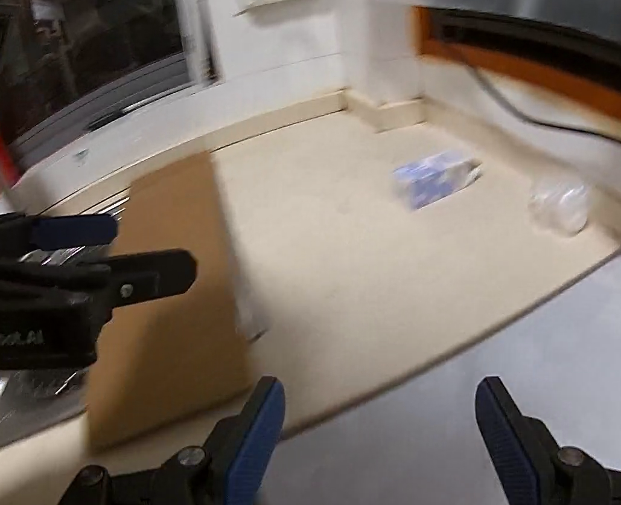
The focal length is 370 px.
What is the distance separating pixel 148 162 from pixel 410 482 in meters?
0.635

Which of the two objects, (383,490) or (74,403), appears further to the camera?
(74,403)

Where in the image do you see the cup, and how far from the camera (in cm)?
[559, 205], 29.4 cm

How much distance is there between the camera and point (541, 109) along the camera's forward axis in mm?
327

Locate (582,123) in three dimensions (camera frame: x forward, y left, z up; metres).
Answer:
(0.280, -0.263, 0.138)

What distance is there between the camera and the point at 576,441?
0.165m

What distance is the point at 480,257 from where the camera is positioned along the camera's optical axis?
1.011ft

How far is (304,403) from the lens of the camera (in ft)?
0.781

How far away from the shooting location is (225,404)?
0.804 feet

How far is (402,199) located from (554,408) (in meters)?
0.274

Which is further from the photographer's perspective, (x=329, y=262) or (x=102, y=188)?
(x=102, y=188)

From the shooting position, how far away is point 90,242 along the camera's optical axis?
0.642ft

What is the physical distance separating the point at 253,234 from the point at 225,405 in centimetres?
20.5

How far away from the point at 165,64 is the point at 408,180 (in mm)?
567

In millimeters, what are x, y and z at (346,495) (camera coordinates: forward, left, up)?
(185, -16, -143)

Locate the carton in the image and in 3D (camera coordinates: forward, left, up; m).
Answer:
(435, 177), at (0.371, -0.130, 0.081)

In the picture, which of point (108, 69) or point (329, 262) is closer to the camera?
point (329, 262)

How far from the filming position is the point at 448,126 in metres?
0.518

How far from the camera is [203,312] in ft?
1.029
